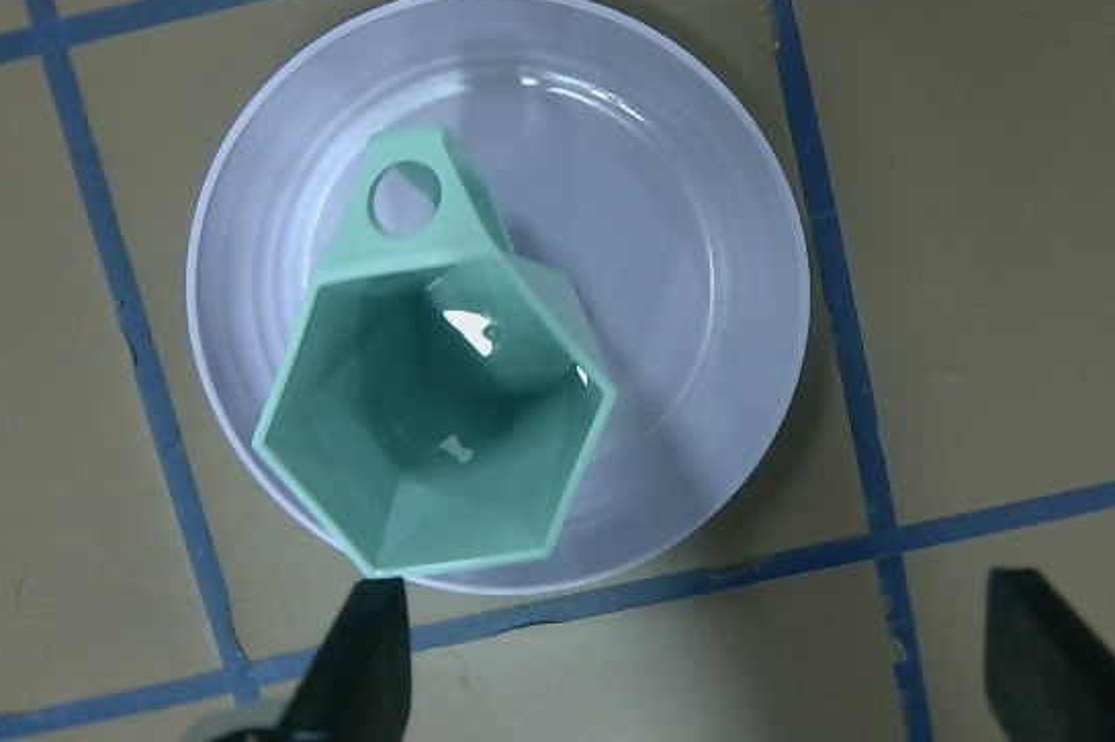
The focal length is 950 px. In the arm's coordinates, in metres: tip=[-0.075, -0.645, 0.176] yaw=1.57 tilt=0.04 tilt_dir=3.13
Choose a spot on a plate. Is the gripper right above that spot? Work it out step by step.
Plate: pixel (627, 168)
Going straight down, the gripper lands at: (657, 385)
Gap right in the image ≈ -0.009 m
Gap up in the image ≈ 0.076 m
Image right, in the arm's axes = (cos(yaw), sin(yaw)) = (cos(1.57), sin(1.57)) = (0.001, 1.000)
Image up, in the arm's axes = (-sin(yaw), cos(yaw)) = (-1.000, 0.001)
Move = gap right × image right + gap up × image up = -0.009 × (0.001, 1.000) + 0.076 × (-1.000, 0.001) = (-0.076, -0.009) m
Goal = tip + move = (-0.075, -0.645) + (-0.076, -0.009) = (-0.151, -0.654) m
Length of the move = √((-0.076)² + (-0.009)²) = 0.077 m
Lined up (within 0.02 m)? 0.077 ≥ 0.02, so no
